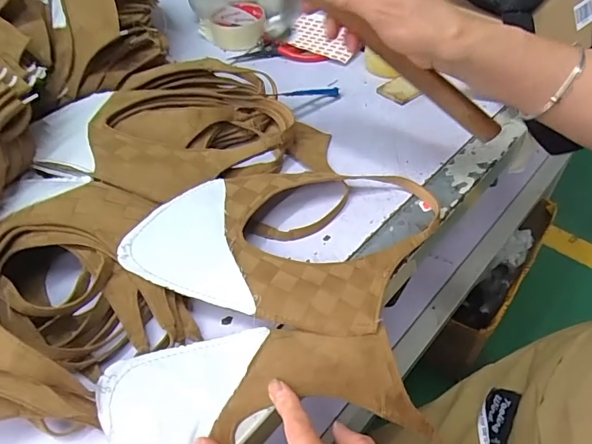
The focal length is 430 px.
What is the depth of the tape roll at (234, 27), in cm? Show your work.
Endpoints: (209, 26), (264, 26)
True size ≈ 8.2 cm
Apparent size = 264 − 209 = 55 px
Depth = focal length × true size / apparent size = 430 × 8.2 / 55 = 64.1 cm
